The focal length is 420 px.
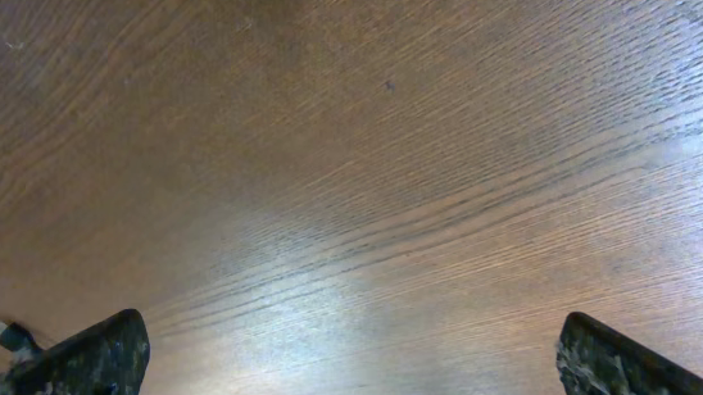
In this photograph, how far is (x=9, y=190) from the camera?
295 millimetres

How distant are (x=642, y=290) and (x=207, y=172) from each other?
9.94 inches

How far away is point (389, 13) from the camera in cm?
17.0

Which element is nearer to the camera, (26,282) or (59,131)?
(59,131)

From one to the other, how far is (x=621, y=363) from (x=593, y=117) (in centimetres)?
13.4

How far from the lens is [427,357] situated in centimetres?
30.4

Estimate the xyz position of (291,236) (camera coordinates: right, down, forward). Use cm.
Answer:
(-3.7, 2.4, 26.0)

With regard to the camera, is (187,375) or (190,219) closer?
(190,219)

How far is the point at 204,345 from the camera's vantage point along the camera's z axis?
364 mm

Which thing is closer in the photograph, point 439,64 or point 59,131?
point 439,64

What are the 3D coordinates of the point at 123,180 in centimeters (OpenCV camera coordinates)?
(-14.5, -1.1, 26.3)

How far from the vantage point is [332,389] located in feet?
1.179

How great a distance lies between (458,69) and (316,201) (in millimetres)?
107

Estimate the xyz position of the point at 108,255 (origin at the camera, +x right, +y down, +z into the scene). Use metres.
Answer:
(-0.186, 0.045, 0.317)

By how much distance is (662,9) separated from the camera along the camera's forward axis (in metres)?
0.149

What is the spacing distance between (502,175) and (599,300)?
4.06 inches

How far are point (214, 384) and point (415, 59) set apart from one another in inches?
14.37

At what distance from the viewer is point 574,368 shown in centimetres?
8.9

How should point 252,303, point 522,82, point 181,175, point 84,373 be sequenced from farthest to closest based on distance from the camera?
point 252,303 > point 181,175 > point 522,82 > point 84,373

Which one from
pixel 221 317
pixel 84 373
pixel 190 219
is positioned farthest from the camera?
pixel 221 317

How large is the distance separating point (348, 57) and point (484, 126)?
0.069 meters

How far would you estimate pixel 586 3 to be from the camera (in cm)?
15.3

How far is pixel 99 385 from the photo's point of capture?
80 millimetres
